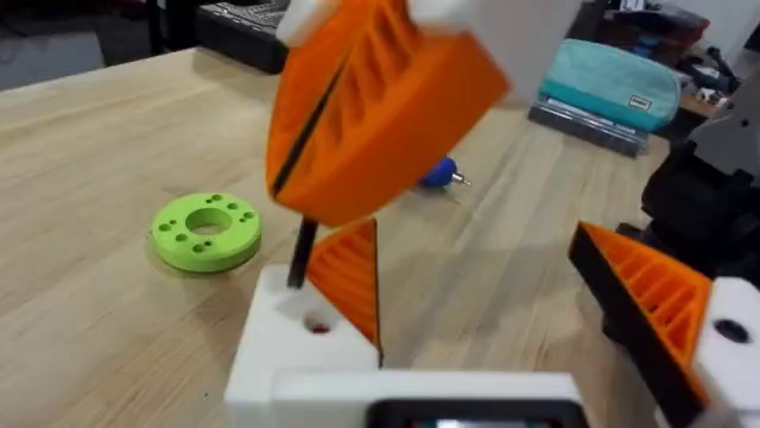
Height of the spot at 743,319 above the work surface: 0.220 m
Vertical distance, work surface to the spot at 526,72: 0.255 m
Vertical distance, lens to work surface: 0.279 m
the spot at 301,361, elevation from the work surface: 0.185 m
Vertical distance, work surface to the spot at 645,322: 0.208 m
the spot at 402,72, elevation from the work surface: 0.250 m
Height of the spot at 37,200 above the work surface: 0.000 m
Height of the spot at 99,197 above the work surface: 0.000 m
